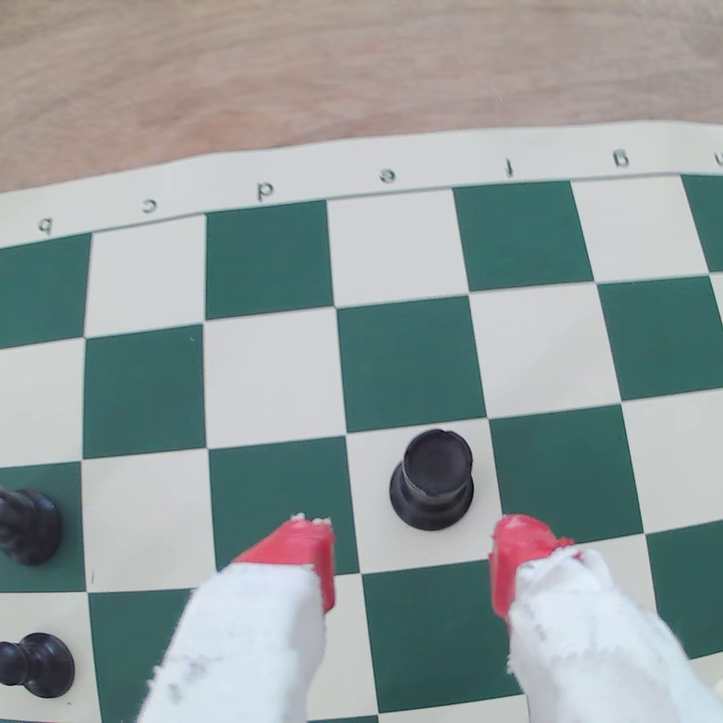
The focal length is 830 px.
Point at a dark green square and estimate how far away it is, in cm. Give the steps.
Position in the image: (517, 217)
Edge pixels: (461, 239), (581, 229)
Apparent size = √((581 - 461)² + (239 - 229)²) = 120 px
True size ≈ 3.6 cm
Depth = focal length · true size / apparent size = 830 · 3.6 / 120 = 24.9 cm
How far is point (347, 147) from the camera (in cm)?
24.9
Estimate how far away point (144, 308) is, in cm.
22.7
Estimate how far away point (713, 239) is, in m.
0.24
